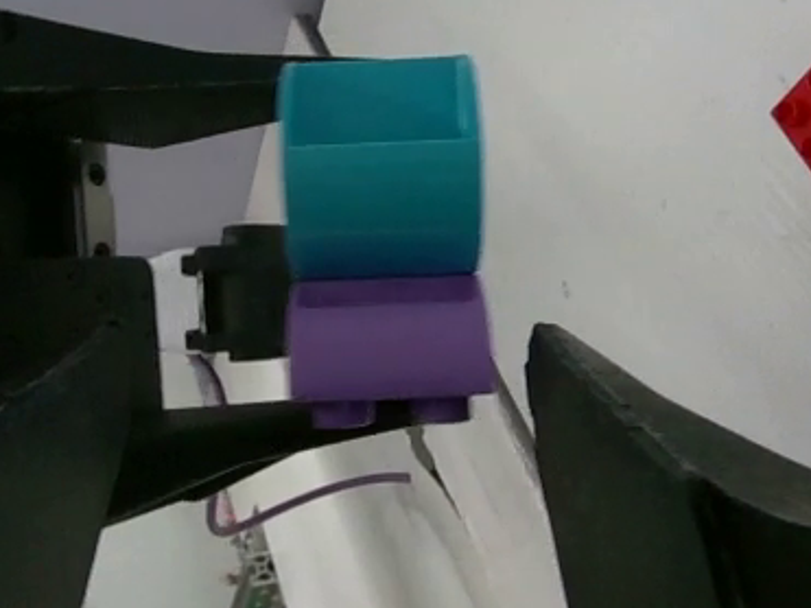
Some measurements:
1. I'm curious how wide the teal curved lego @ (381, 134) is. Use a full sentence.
The estimated width of the teal curved lego @ (381, 134) is 3.1 centimetres.
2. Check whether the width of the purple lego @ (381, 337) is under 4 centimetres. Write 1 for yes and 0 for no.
1
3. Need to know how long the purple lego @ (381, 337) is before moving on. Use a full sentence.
Based on the photo, the length of the purple lego @ (381, 337) is estimated at 3.1 centimetres.
